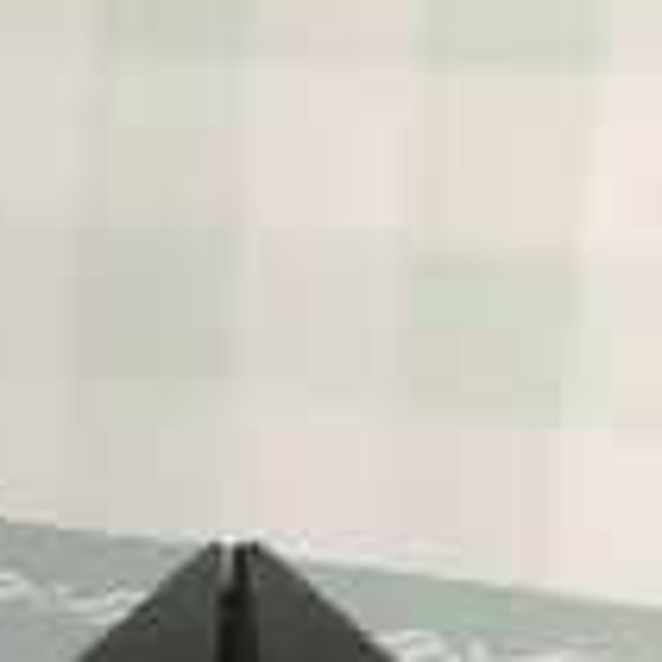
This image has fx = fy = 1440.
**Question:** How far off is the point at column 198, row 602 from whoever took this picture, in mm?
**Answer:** around 172mm

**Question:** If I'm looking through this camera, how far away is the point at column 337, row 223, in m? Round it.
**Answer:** around 0.35m

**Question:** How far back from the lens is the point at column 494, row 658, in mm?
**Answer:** around 363mm

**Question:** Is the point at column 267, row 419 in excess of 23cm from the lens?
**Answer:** yes

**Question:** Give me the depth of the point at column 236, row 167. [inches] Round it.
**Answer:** around 14in

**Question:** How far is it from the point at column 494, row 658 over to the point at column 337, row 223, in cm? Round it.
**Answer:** around 11cm

